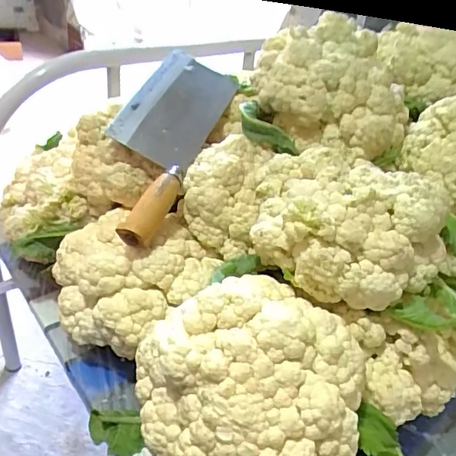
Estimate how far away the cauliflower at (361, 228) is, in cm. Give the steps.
Endpoints: (250, 229), (442, 228)
Real size ≈ 18.0 cm
Size in pixels = √((442 − 250)² + (229 − 228)²) = 192 px
Focal length ≈ 480 px
Depth = focal length × real size ÷ size in pixels = 480 × 18.0 ÷ 192 = 45.0 cm
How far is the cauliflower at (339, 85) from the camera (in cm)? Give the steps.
Endpoints: (253, 85), (398, 86)
Real size ≈ 16.9 cm
Size in pixels = √((398 − 253)² + (86 − 85)²) = 145 px
Depth = focal length × real size ÷ size in pixels = 480 × 16.9 ÷ 145 = 55.9 cm
